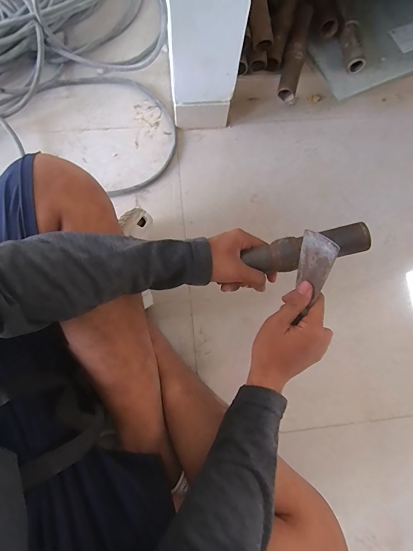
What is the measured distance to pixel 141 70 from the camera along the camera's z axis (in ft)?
2.104

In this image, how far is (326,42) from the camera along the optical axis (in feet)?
1.905

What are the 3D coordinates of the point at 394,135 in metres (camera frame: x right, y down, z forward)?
(0.385, -0.289, 0.645)

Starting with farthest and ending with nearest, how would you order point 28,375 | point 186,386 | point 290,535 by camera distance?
point 186,386 > point 28,375 > point 290,535

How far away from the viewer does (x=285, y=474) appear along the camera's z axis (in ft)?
1.264

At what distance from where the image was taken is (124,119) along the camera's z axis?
0.642 meters

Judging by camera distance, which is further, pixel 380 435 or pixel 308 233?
pixel 380 435

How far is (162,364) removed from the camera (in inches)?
18.26

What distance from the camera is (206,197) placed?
0.616m

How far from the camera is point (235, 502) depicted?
0.308 meters

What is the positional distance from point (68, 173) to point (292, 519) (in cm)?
47.2

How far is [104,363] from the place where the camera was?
404 mm

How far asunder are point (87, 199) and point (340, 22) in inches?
22.45

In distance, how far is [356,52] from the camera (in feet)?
1.831

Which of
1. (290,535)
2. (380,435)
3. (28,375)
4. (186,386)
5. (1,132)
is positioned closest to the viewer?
(290,535)

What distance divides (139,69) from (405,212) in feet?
1.996

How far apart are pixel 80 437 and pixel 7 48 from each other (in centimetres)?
70.0

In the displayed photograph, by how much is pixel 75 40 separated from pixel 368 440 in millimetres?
971

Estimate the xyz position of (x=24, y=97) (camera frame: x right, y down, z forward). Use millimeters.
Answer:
(-351, -344, 605)

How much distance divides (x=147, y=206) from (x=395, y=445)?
61.6cm

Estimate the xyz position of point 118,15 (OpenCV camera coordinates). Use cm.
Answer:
(-18.8, -55.5, 67.0)

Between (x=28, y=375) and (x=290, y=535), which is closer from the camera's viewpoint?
(x=290, y=535)
